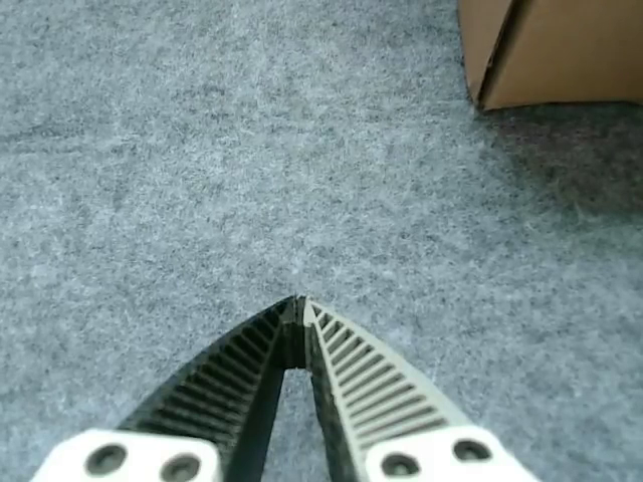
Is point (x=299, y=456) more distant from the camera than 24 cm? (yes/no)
No
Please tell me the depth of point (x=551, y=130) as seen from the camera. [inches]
Around 5.7 in
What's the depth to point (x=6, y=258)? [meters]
Around 0.156 m
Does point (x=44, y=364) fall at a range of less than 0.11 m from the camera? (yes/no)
No
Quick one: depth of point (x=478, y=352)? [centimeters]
Around 13.1 cm
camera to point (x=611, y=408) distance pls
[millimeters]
Around 124 mm
